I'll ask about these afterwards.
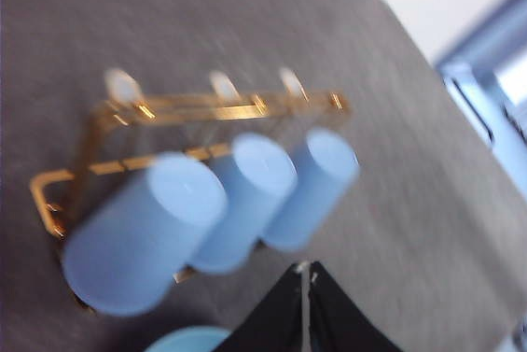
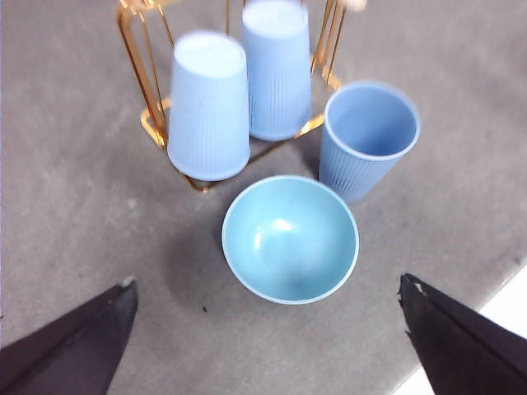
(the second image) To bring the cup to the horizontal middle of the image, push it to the left.
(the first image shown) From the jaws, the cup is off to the left as seen in the photo.
